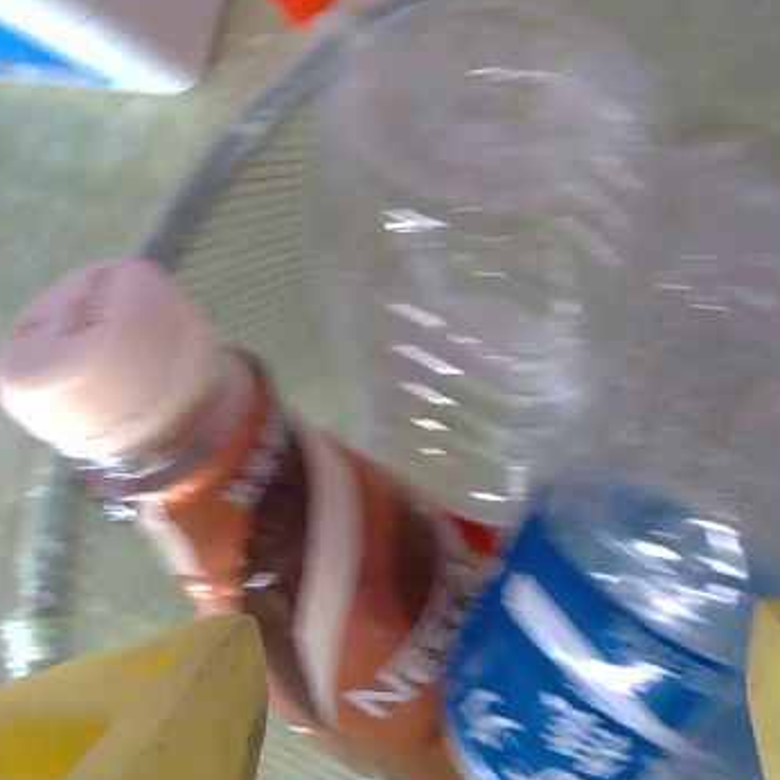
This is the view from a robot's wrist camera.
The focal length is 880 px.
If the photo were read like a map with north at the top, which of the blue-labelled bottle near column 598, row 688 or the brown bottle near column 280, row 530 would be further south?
the blue-labelled bottle
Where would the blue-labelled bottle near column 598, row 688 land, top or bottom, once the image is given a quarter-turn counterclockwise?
top
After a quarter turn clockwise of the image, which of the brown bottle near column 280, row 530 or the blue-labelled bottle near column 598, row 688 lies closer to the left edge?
the blue-labelled bottle
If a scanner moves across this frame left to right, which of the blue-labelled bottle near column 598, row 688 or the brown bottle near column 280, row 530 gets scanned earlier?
the brown bottle
